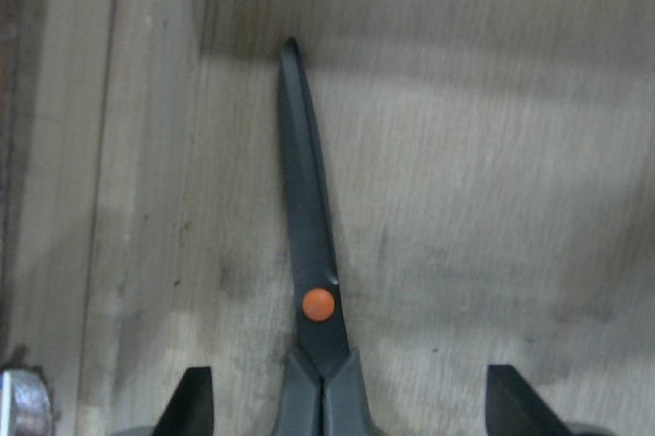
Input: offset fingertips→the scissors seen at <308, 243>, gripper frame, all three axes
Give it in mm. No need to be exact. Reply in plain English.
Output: Should be 12 mm to the left, 56 mm up and 11 mm back.
